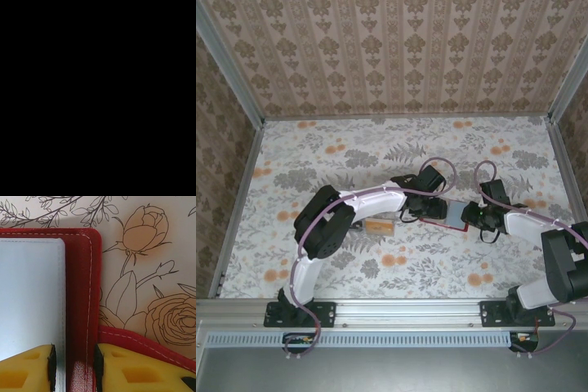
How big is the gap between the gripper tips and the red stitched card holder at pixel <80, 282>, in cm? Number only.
3.1

